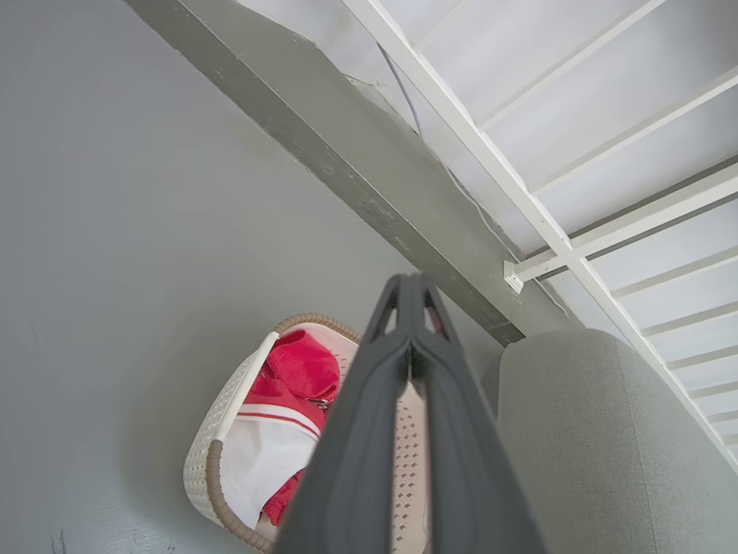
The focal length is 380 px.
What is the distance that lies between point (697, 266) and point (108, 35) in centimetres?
125.8

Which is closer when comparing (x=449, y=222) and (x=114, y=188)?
(x=114, y=188)

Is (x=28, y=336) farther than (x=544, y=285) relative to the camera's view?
No

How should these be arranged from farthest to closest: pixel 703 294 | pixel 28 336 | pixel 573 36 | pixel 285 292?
pixel 703 294, pixel 573 36, pixel 285 292, pixel 28 336

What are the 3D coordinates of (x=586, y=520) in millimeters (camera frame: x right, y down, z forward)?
(274, 309, 453)

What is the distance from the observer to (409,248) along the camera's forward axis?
0.817m

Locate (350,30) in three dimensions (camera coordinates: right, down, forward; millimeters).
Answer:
(-40, -538, 794)

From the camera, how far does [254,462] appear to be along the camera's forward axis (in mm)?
385

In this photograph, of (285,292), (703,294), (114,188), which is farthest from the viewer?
(703,294)

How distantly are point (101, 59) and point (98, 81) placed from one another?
0.046 meters

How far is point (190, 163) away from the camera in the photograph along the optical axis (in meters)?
0.575

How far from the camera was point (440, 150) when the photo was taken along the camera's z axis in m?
1.006

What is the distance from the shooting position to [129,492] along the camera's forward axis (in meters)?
0.389

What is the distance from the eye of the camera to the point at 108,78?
537 millimetres

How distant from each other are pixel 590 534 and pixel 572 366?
0.249 m

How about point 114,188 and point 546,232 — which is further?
point 546,232

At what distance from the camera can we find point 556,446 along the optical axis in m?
0.542

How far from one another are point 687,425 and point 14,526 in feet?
2.883

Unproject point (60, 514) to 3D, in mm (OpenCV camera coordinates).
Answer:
(-282, 218, 349)

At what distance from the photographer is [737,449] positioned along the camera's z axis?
121.6cm

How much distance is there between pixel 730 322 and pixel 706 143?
19.93 inches

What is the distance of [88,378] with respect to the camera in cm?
40.1

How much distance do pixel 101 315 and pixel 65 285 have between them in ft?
0.160
